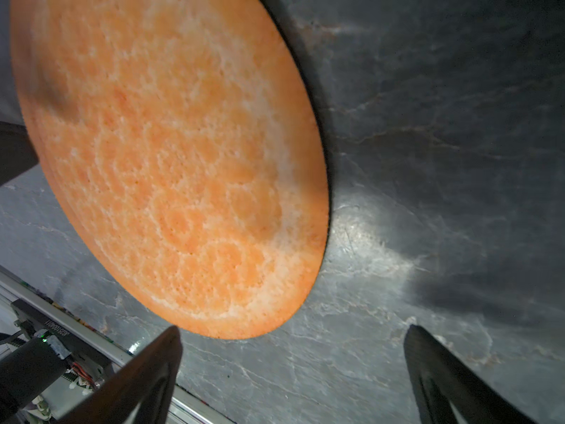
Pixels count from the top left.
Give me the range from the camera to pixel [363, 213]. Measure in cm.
That's 9.5 cm.
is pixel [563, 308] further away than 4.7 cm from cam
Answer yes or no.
yes
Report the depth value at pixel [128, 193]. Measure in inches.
5.3 in.
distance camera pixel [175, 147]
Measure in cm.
I'd estimate 10.9 cm.
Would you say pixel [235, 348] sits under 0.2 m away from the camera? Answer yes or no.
yes
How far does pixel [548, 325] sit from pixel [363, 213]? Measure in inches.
Approximately 3.0 in.
